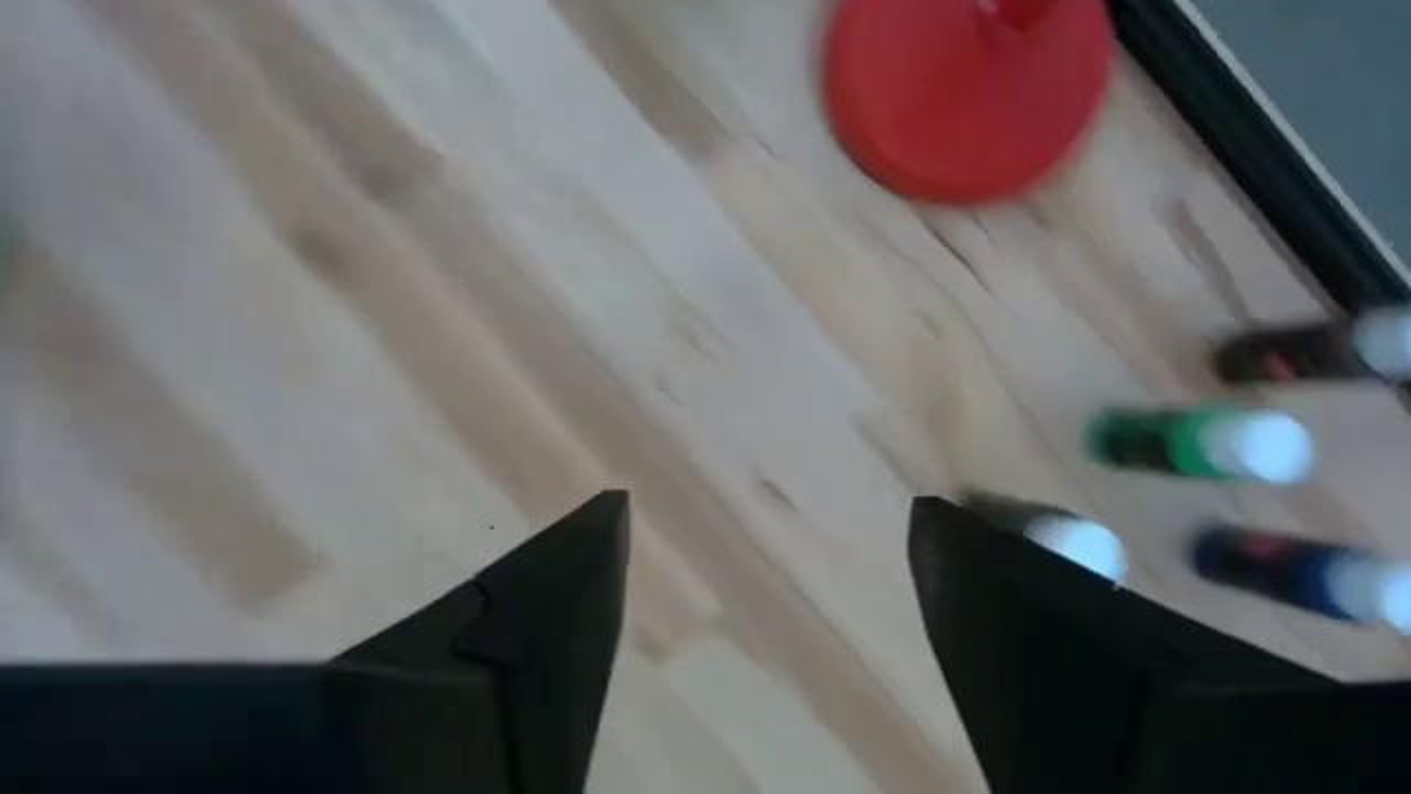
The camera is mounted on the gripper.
Verify: width of the small green bottle at (1218,442) > 6 centimeters? True or false?
=> false
Please estimate the real-world length of the small green bottle at (1218,442), taking its longest visible dimension. Tell me briefly.
=> Around 10.3 centimeters, longest side.
how far away is the small green bottle at (1218,442) from the camera in this shot
Tell me briefly.
=> Somewhere near 29.4 centimeters.
